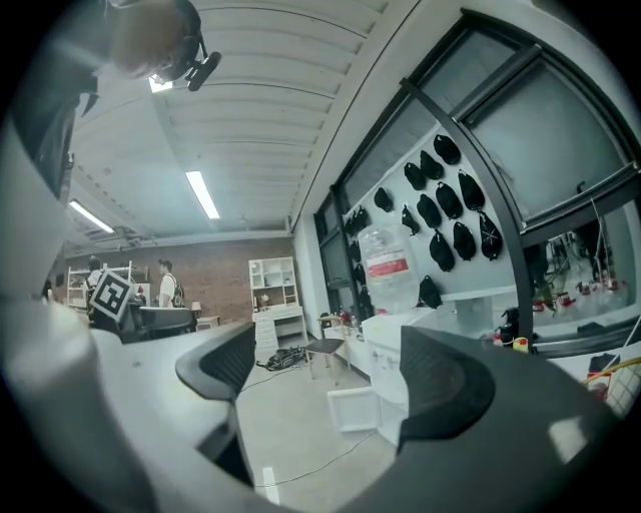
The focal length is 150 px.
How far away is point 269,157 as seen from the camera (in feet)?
6.148

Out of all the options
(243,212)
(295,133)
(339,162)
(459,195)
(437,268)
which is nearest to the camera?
(459,195)

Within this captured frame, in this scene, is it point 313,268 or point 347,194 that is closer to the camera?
point 347,194

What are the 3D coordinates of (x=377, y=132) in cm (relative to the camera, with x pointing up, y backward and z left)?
(133.7, -136.5, -57.8)

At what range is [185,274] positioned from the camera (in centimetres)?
290.7

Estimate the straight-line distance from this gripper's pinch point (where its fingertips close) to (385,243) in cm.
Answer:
66.3

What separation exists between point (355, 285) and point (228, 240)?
327.0 centimetres

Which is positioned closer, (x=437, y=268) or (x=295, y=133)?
(x=437, y=268)

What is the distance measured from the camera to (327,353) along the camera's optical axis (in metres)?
1.376

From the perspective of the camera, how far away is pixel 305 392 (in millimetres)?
1247

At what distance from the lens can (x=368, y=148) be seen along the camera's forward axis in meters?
1.573

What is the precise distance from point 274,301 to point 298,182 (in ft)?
8.452

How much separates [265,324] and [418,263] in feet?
9.082

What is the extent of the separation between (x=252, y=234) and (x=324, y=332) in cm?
269.4

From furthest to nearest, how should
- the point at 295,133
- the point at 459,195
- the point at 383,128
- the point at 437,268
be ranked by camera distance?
the point at 295,133, the point at 383,128, the point at 437,268, the point at 459,195

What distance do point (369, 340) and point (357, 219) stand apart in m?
1.416

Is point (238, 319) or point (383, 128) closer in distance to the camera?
point (383, 128)

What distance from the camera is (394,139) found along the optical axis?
125.2 cm

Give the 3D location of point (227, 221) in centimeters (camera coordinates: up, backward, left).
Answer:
(75.9, -317.1, 224.7)

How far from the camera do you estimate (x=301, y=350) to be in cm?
214.2

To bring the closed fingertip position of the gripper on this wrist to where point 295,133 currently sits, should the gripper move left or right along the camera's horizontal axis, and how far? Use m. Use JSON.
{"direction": "left", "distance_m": 0.348}

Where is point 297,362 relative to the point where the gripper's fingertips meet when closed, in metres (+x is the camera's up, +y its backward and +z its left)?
(-1.532, -1.850, 0.381)

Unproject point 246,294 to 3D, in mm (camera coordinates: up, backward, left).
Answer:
(-931, -3300, 1819)

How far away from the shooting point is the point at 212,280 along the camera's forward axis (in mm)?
3111

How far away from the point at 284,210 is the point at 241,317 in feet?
8.706

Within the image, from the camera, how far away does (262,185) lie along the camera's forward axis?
2.391 meters

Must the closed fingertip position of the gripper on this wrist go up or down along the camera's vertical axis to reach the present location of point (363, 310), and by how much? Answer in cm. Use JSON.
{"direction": "down", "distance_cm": 66.4}
